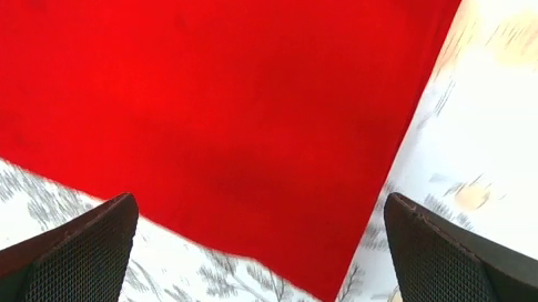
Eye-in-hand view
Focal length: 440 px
Aligning the TCP with the red cloth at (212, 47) requires a shift to the left.
Relative to the camera, the red cloth sits at a depth of 8 inches.
